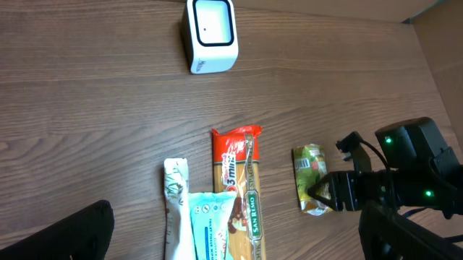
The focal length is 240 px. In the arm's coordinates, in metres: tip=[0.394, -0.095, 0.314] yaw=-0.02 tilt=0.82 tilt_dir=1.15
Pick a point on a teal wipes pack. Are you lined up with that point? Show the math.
Teal wipes pack: pixel (211, 205)
Going straight down, the gripper lands at: (153, 200)
Gap right in the picture ≈ 0.086 m
Gap up in the picture ≈ -0.006 m
Picture right, in the arm's axes = (cos(yaw), sin(yaw)) = (cos(-0.02), sin(-0.02)) = (1.000, -0.020)
Picture up, in the arm's axes = (-sin(yaw), cos(yaw)) = (0.020, 1.000)
Move = gap right × picture right + gap up × picture up = 0.086 × (1.000, -0.020) + (-0.006) × (0.020, 1.000) = (0.086, -0.008) m
New position = tip + move = (0.394, -0.095) + (0.086, -0.008) = (0.480, -0.103) m
Length of the move = √(0.086² + (-0.008)²) = 0.086 m
Lined up (within 0.02 m)? 0.086 ≥ 0.02, so no
